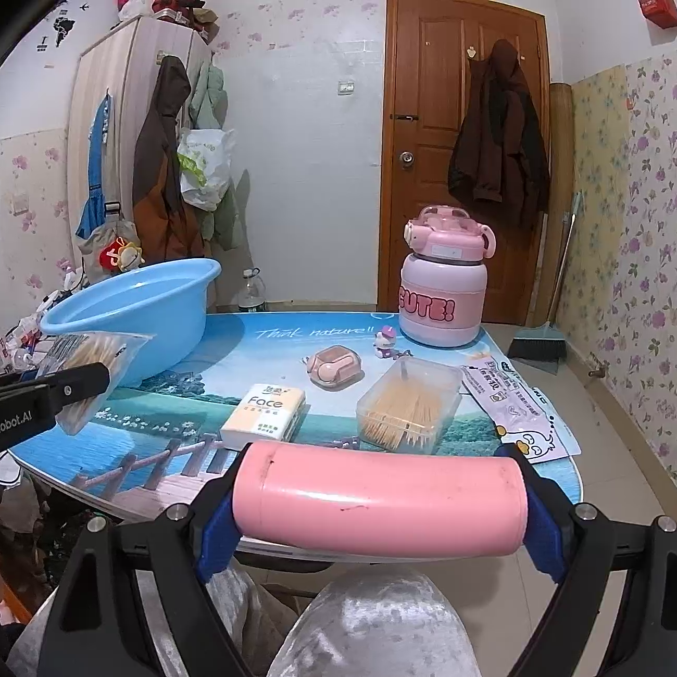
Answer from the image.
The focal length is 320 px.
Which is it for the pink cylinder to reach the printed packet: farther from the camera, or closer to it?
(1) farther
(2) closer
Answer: (1) farther
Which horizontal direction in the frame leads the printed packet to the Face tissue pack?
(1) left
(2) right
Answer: (1) left
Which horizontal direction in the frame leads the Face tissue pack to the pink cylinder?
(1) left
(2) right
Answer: (2) right
